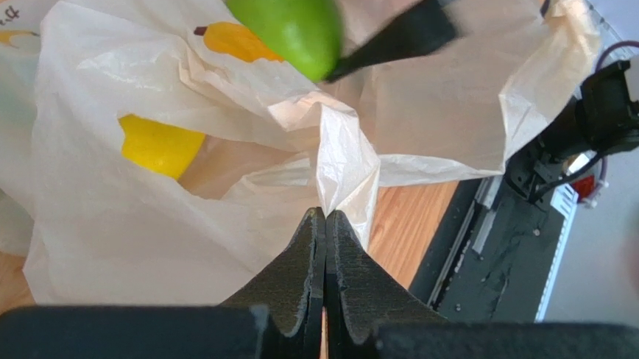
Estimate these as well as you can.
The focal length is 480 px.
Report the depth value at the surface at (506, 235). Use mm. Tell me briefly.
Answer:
Roughly 533 mm from the viewpoint.
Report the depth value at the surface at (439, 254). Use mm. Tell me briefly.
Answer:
Roughly 491 mm from the viewpoint.
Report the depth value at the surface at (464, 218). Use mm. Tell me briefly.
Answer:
Roughly 522 mm from the viewpoint.
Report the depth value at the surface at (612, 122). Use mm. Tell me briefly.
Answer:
Roughly 494 mm from the viewpoint.
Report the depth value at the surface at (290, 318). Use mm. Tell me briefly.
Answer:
Roughly 72 mm from the viewpoint.
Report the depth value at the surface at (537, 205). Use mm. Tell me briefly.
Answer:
Roughly 565 mm from the viewpoint.
